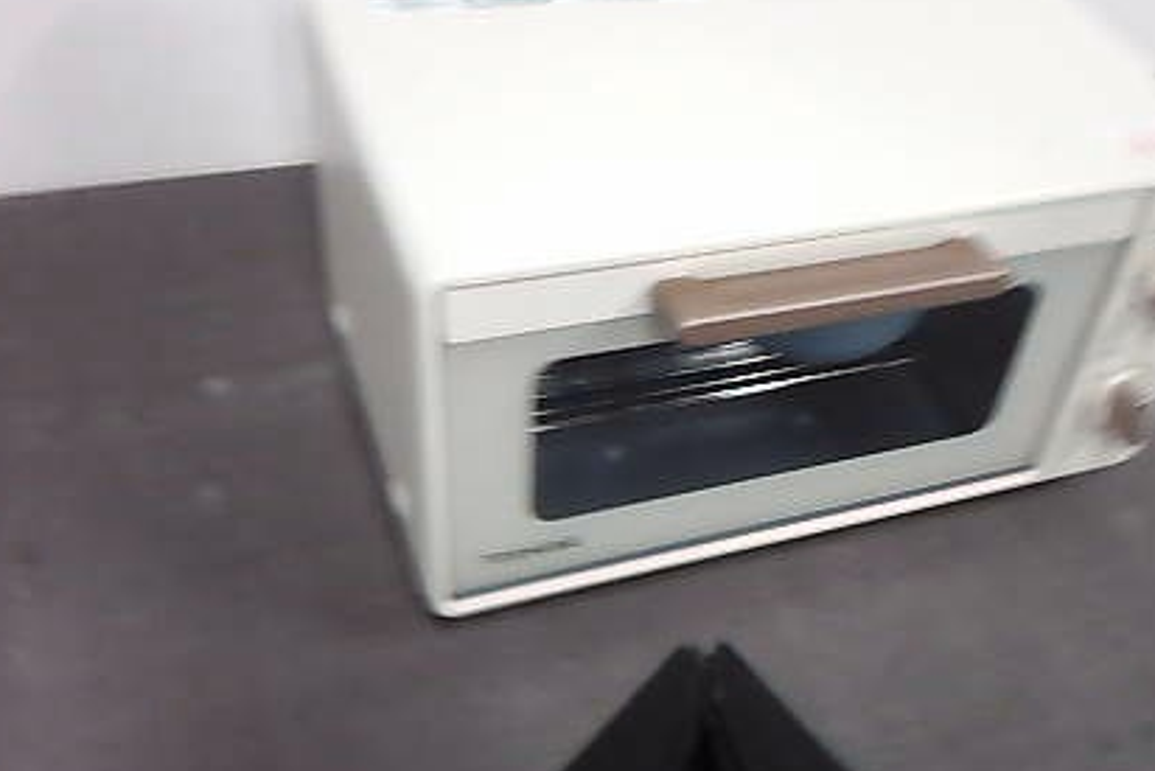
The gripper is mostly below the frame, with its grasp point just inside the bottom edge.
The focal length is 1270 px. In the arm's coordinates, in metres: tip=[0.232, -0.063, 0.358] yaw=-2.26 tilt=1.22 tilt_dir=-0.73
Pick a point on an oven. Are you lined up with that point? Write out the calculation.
Oven: pixel (766, 262)
Going straight down, the gripper lands: below the picture
Error right in the picture ≈ 0.036 m
Error up in the picture ≈ 0.304 m
Picture right, in the arm's axes = (cos(yaw), sin(yaw)) = (cos(-2.26), sin(-2.26)) = (-0.636, -0.772)
Picture up, in the arm's axes = (-sin(yaw), cos(yaw)) = (0.772, -0.636)
Move = error right × picture right + error up × picture up = 0.036 × (-0.636, -0.772) + 0.304 × (0.772, -0.636) = (0.212, -0.221) m
New position = tip + move = (0.232, -0.063) + (0.212, -0.221) = (0.444, -0.284) m
Length of the move = √(0.212² + (-0.221)²) = 0.306 m
Lined up (within 0.02 m)? 0.306 ≥ 0.02, so no
